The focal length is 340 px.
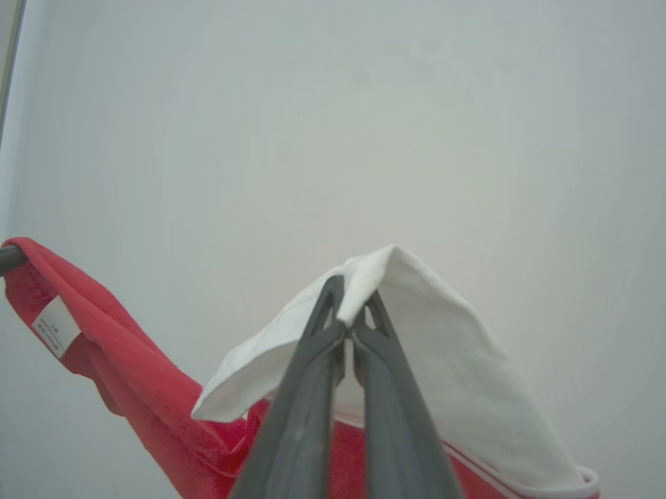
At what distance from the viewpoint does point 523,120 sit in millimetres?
350

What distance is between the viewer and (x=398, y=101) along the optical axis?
401mm

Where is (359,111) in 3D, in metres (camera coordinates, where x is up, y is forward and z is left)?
(0.172, 0.422, -0.033)

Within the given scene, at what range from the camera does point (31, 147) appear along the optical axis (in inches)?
26.89

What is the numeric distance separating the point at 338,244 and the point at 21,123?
713 mm

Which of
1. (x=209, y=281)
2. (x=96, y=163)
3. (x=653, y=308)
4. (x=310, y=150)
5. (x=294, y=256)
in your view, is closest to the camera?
(x=653, y=308)

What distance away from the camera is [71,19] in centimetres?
64.4

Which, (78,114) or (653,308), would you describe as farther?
(78,114)

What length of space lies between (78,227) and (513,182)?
707mm

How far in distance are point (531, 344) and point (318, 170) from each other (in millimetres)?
331

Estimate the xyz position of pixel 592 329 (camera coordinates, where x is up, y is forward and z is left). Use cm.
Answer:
(-8.2, 32.5, -26.3)

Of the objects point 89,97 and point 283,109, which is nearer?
point 283,109

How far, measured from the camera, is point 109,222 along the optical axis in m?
0.610

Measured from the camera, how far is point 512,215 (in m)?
0.344

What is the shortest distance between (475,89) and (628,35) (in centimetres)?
20.0

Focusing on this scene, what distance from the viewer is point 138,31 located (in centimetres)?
58.6

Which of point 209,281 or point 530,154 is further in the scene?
point 209,281

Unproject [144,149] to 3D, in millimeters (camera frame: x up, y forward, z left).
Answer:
(166, 584, 312)

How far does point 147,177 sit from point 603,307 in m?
0.661

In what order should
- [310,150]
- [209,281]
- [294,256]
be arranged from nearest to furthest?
[310,150]
[294,256]
[209,281]

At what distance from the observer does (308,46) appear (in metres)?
0.468

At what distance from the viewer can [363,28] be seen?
0.443 metres

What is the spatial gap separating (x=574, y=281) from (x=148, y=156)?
635 mm
